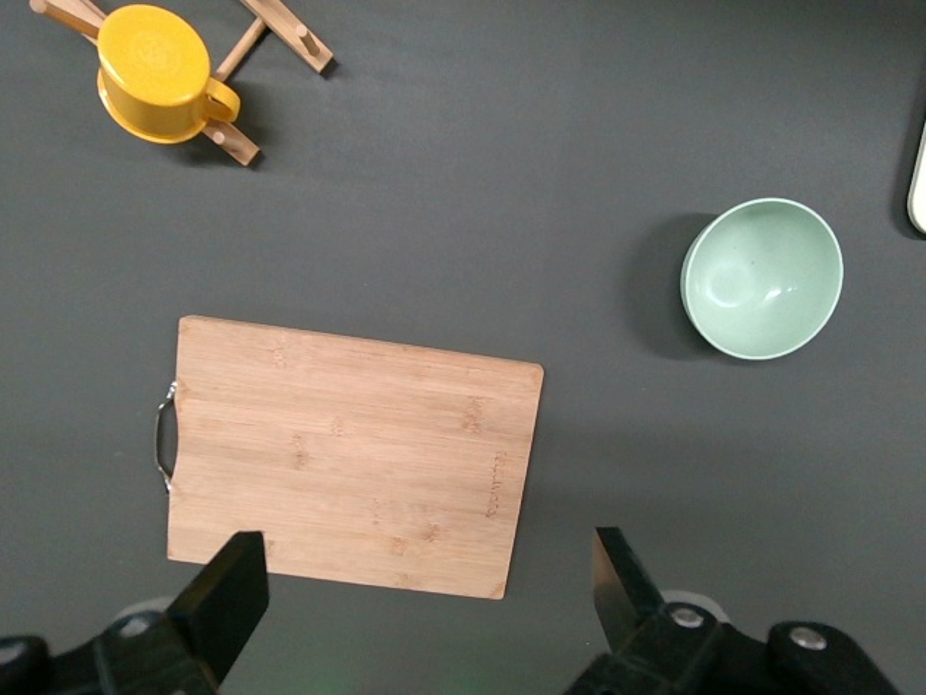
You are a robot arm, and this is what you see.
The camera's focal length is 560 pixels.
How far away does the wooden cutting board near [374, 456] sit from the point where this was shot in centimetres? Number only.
52.4
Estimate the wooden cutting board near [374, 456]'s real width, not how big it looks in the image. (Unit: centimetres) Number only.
32.5
